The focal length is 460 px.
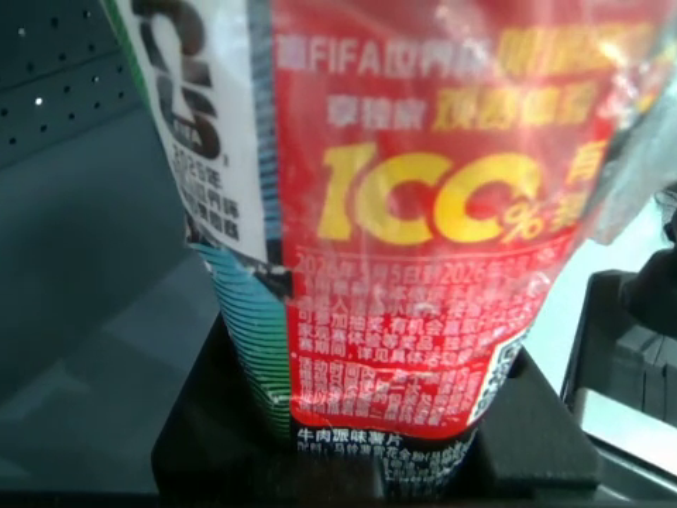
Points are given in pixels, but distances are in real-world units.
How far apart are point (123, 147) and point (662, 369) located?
56.9 cm

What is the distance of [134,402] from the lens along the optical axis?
24.3 cm

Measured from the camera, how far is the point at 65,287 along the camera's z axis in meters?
0.27

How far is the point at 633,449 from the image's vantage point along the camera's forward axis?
1.374ft

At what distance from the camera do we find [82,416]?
0.752 feet

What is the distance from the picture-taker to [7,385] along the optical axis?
227 millimetres

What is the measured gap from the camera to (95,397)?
0.780ft

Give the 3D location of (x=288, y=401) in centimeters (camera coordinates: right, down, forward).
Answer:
(-0.7, 2.1, 6.6)

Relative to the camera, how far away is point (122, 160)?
1.180 feet

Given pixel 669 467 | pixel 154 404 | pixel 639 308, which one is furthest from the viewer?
pixel 639 308

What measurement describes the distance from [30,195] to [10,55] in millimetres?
92

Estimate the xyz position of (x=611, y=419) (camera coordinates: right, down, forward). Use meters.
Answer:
(0.253, 0.154, 0.438)

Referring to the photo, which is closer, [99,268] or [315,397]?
[315,397]

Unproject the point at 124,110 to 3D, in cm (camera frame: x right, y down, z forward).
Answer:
(-18.8, -12.6, 39.4)

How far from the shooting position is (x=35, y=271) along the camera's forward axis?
10.81 inches

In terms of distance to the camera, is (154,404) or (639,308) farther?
(639,308)

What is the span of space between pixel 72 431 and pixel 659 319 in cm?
55.5

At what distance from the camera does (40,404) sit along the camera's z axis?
22.6 cm

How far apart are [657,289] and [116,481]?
0.53m

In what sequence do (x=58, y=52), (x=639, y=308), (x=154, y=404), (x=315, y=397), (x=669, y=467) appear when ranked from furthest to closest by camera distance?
1. (x=639, y=308)
2. (x=669, y=467)
3. (x=58, y=52)
4. (x=154, y=404)
5. (x=315, y=397)

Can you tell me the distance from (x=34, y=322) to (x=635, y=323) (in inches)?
22.64

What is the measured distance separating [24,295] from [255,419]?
25.8cm

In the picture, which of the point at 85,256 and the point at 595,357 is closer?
the point at 85,256
